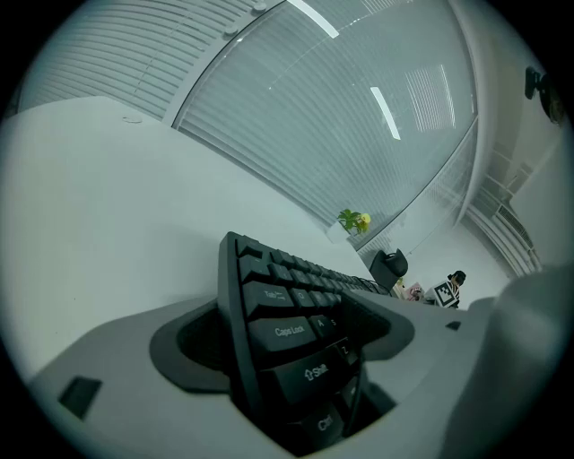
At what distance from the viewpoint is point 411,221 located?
829 mm

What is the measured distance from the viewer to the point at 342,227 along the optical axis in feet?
1.484

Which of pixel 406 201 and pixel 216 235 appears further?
pixel 406 201

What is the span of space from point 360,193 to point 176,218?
2.088 feet

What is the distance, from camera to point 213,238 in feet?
0.528

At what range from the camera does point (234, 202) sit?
0.814 ft

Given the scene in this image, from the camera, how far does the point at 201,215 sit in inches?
6.74

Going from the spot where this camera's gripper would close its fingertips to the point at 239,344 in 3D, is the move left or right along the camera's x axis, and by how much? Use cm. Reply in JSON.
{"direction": "left", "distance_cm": 3.1}

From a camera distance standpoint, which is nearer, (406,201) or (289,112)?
(289,112)

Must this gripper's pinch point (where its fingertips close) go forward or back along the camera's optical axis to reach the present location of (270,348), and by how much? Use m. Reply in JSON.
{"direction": "back", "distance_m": 0.060}

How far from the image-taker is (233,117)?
27.6 cm

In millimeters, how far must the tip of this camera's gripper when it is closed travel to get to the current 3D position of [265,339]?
60

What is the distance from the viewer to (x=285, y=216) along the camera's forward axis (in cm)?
36.7

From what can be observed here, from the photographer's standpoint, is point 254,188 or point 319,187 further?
point 319,187

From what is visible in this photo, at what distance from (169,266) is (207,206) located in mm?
114

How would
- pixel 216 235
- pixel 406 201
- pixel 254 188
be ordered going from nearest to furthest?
1. pixel 216 235
2. pixel 254 188
3. pixel 406 201

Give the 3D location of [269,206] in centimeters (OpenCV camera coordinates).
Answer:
(-4.6, -5.3, 33.9)

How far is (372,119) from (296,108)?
0.908ft

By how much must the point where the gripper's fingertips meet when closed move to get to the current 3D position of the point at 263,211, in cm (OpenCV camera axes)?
(-6.3, -9.1, 19.3)

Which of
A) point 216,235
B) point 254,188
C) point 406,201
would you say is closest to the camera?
point 216,235

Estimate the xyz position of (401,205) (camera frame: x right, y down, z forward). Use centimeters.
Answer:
(70.2, -13.5, 68.7)

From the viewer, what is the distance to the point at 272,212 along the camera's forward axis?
32.7 cm

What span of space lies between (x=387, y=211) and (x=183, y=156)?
0.931 meters

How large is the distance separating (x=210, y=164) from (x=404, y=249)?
171.4 centimetres

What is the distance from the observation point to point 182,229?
0.136 m

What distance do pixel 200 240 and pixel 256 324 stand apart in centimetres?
12.9

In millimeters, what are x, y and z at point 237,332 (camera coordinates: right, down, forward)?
(-25, 53, 56)
